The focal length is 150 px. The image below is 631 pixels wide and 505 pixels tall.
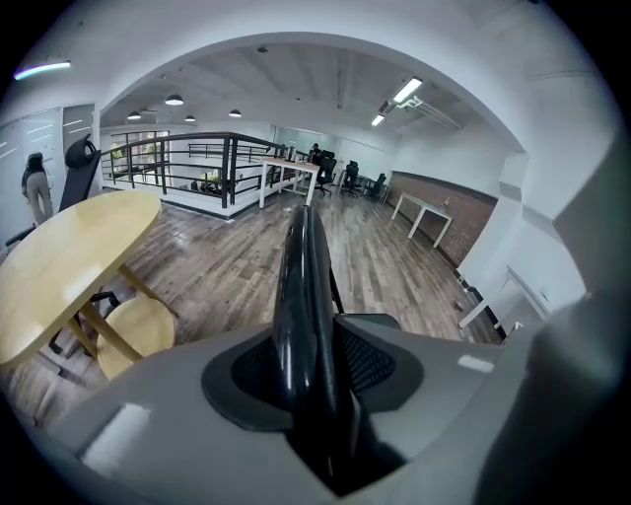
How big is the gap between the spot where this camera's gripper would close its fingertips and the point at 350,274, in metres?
1.305

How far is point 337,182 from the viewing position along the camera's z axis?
5828 millimetres

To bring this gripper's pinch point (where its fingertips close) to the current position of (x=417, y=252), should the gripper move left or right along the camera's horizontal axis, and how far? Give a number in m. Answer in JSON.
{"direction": "right", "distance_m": 1.810}

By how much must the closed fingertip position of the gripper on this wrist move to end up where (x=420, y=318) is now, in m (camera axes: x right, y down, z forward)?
(0.936, 0.556, 0.945)

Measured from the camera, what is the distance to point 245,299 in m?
0.891

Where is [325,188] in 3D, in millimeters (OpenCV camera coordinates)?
(435, -1867, 4466)

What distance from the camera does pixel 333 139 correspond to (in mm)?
5004

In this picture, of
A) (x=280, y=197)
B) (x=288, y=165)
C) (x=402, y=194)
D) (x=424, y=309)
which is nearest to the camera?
(x=424, y=309)

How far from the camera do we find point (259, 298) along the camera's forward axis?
3.037ft

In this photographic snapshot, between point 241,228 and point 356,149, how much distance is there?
5692 mm

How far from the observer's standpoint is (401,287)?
135.5 centimetres

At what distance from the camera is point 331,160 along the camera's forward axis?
3440 millimetres

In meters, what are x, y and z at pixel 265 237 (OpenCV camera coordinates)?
(-0.494, -0.118, 1.544)

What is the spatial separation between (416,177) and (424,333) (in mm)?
4714

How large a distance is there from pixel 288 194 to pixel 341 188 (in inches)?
112.06

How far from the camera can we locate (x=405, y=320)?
1017mm

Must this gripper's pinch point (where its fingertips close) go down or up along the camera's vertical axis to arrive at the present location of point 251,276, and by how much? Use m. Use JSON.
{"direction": "down", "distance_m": 0.161}

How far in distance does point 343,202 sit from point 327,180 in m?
0.769

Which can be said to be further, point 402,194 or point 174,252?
point 402,194

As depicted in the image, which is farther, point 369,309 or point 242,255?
point 242,255

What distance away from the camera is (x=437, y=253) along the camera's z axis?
242.0 cm

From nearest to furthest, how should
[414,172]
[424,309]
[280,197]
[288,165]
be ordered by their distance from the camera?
[424,309]
[288,165]
[280,197]
[414,172]

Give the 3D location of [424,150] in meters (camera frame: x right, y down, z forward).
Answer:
(3.414, -2.976, 3.382)

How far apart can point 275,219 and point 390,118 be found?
5.952 meters

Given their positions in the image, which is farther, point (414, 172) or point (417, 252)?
point (414, 172)

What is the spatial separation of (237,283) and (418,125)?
255.83 inches

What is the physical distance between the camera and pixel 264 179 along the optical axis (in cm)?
195.1
